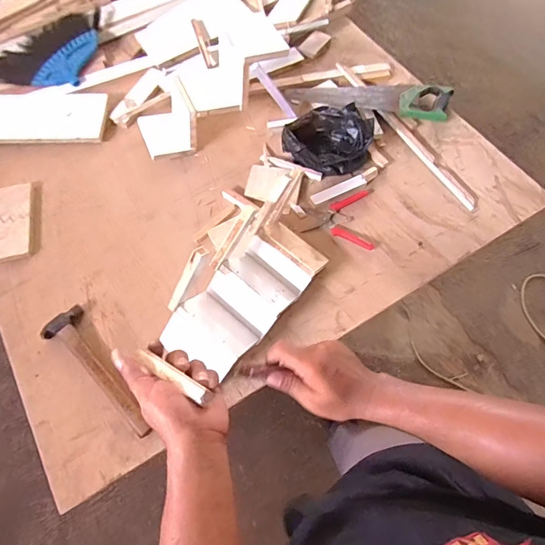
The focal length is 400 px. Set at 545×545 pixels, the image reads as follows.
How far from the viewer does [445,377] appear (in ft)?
4.660

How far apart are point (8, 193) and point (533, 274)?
5.744 ft

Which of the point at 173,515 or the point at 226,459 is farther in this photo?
the point at 226,459

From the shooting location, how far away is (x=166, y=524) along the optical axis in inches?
14.46

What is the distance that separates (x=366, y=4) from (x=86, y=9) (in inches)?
66.76

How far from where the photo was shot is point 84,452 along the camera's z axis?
716mm

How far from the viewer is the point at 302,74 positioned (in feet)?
3.525

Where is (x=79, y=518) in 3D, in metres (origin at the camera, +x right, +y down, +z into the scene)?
(-0.609, 0.774, 1.253)

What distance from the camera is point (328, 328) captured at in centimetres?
79.8

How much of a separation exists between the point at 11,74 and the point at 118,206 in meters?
0.530

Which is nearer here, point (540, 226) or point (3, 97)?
point (3, 97)

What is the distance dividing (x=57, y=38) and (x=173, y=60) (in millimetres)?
344

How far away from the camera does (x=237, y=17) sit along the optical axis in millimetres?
1107

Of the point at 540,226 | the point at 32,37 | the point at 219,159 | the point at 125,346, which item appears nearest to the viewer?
the point at 125,346

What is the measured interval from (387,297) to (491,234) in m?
0.287

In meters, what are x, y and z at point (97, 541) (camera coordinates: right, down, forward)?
(-0.546, 0.837, 1.237)

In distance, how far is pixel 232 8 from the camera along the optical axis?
1.118 meters

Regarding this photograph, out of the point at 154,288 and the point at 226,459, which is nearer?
the point at 226,459

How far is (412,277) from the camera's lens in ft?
2.734

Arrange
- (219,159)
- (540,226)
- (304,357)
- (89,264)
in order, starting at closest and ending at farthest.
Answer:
(304,357) → (89,264) → (219,159) → (540,226)

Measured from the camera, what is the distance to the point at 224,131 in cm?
101.9

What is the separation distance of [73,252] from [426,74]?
191.8cm

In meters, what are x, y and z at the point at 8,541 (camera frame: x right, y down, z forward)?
(-0.802, 0.819, 1.209)
